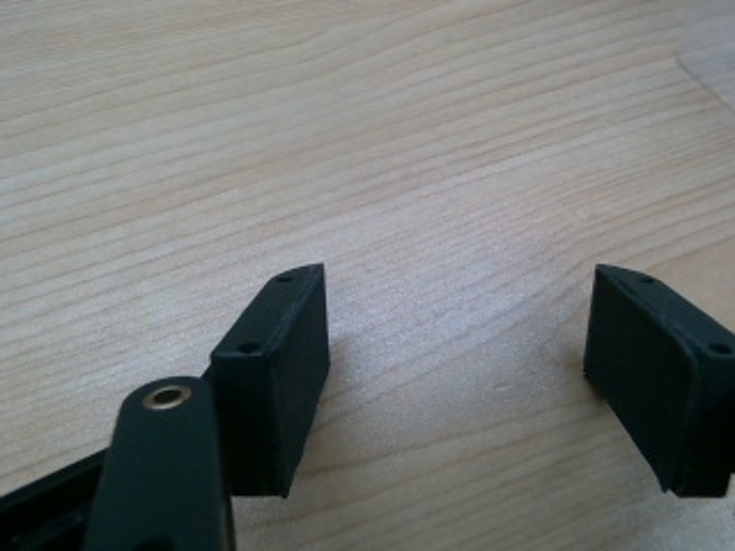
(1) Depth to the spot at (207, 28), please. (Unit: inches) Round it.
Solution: approximately 7 in
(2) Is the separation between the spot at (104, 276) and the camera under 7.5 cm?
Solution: no
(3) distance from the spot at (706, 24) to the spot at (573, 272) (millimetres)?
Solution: approximately 118 mm
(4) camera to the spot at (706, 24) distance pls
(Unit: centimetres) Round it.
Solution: approximately 16 cm
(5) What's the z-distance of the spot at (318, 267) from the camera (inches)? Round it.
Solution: approximately 4 in
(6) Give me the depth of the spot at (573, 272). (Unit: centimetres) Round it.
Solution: approximately 12 cm
